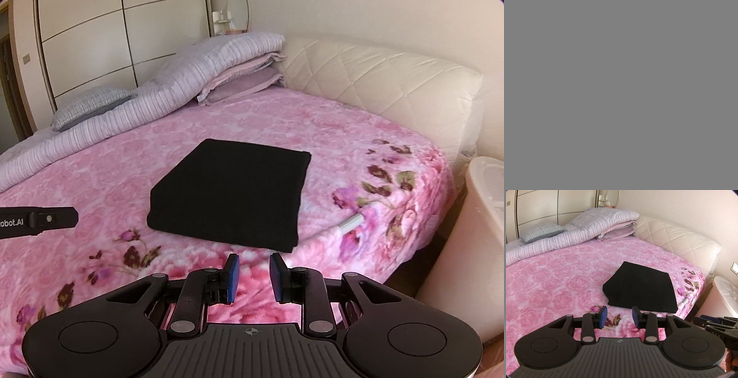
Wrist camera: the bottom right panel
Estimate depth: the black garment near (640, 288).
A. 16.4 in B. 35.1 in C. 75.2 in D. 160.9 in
A.
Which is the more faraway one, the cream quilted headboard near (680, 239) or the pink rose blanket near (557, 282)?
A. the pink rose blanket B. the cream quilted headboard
B.
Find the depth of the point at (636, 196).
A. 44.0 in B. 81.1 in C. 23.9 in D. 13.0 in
A.
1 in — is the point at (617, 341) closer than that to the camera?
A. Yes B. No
B.
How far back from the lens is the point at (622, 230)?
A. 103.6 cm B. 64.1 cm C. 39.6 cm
A.
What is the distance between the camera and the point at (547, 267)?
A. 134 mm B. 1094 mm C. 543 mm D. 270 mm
C.
